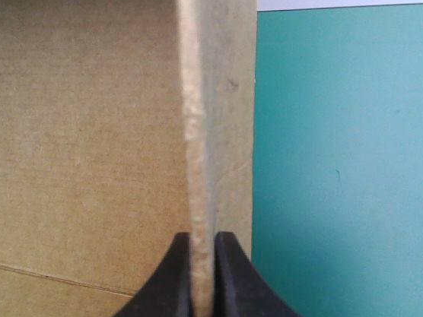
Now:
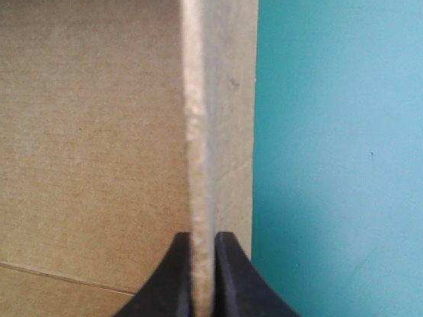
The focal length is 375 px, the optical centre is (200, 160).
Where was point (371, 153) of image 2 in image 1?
[333, 171]
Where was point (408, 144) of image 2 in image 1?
[364, 160]
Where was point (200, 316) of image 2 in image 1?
moved
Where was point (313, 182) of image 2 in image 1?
[284, 202]
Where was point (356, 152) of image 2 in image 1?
[320, 171]
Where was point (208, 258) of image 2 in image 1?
moved
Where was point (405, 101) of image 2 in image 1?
[359, 122]
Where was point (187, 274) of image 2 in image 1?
on the gripper
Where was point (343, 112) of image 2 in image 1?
[306, 137]
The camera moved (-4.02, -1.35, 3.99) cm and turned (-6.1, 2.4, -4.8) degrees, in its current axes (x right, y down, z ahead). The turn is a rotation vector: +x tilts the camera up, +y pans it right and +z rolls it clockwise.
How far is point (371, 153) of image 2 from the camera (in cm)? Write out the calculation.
Match in image 1: (333, 171)
Lens distortion: small
Corrected for the turn = (333, 171) rotated by (6.1, -2.4, 4.8) degrees = (316, 141)
Parallax in x = 316 - 371 = -55 px
Pixels from centre = 316 - 200 = 116 px
Depth = (focal length * move right - pixels from centre * move ahead) / parallax = (375 * (-4.02) - 116 * 3.99) / (-55) = (-1507.5 - 462.84) / (-55) = -1970.34 / (-55) = 35.8 cm
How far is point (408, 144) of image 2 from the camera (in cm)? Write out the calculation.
Match in image 1: (364, 160)
Lens distortion: small
Corrected for the turn = (364, 160) rotated by (6.1, -2.4, 4.8) degrees = (347, 133)
Parallax in x = 347 - 408 = -61 px
Pixels from centre = 347 - 200 = 147 px
Depth = (focal length * move right - pixels from centre * move ahead) / parallax = (375 * (-4.02) - 147 * 3.99) / (-61) = (-1507.5 - 586.53) / (-61) = -2094.03 / (-61) = 34.3 cm
